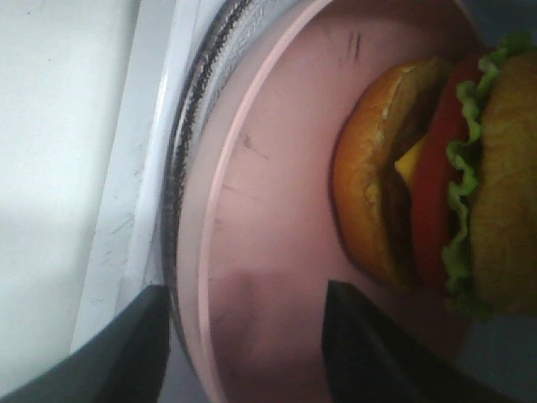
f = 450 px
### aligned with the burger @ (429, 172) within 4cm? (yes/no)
no

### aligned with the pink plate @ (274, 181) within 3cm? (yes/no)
yes

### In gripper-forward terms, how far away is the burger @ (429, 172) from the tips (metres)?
About 0.05m.

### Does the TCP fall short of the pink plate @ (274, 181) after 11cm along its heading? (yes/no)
no

